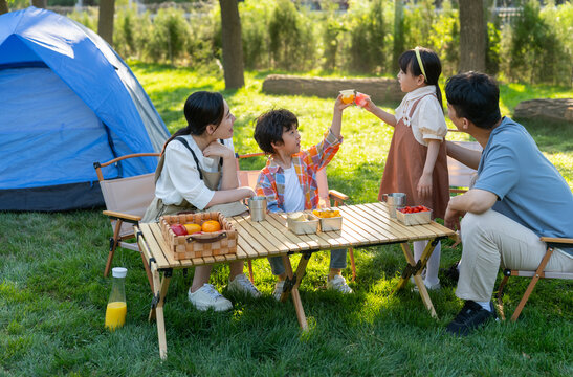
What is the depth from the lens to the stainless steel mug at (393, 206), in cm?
327.1
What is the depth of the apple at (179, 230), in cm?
277.9
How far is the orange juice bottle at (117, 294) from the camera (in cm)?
316.1
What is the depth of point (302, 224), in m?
3.023
